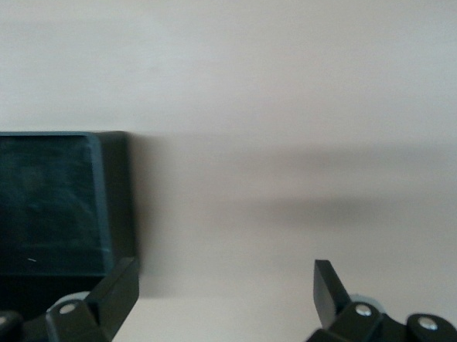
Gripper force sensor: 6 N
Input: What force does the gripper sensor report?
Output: 6 N
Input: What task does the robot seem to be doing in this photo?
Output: Possibly approaching a dark container
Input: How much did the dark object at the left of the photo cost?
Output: I can't tell its price from the photo.
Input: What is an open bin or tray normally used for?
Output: It is normally used for holding or storing things.
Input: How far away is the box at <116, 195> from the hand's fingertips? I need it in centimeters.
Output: approximately 27.3 centimetres
